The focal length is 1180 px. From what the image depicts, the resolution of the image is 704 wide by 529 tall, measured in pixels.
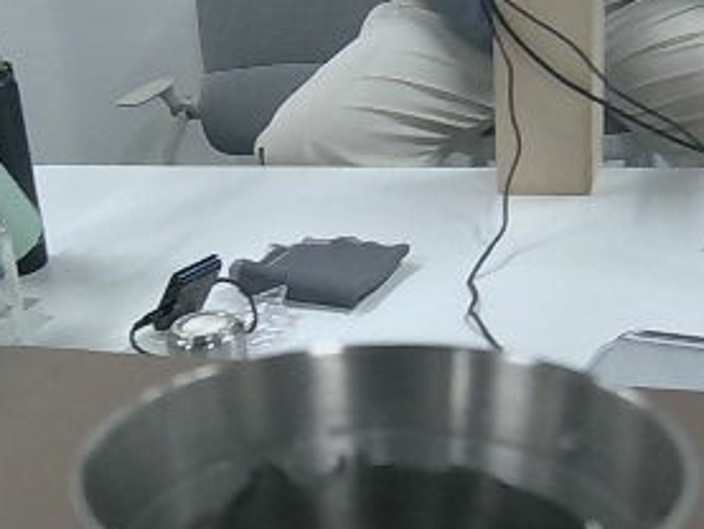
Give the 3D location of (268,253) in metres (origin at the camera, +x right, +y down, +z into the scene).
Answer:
(-0.076, -0.010, 1.060)

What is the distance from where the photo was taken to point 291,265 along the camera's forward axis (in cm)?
102.0

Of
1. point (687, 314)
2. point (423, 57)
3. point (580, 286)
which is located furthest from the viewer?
point (423, 57)

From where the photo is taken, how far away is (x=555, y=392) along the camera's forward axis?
0.188 m

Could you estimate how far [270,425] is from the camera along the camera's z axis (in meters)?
0.187

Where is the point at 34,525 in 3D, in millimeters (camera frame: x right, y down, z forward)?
(-141, 116, 516)

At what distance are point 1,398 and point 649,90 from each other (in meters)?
1.034

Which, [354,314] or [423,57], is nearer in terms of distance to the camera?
[354,314]

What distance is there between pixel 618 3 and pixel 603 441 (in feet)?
4.689

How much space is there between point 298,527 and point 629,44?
1397mm

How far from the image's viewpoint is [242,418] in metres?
0.185

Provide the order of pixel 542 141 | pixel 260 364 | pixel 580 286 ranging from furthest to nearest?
pixel 542 141
pixel 580 286
pixel 260 364

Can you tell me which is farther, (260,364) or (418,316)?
(418,316)

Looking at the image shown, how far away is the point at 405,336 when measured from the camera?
91.1cm

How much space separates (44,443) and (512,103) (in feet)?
2.314

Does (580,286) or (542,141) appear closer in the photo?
(580,286)

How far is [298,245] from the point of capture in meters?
1.071

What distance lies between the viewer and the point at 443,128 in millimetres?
1475

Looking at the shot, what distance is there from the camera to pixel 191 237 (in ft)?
3.823

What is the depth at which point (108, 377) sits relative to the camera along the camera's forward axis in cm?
65.1

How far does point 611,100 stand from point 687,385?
0.836 meters

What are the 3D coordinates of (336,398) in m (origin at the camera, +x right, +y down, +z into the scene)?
(-0.002, 0.022, 0.190)

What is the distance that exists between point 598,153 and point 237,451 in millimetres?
1053
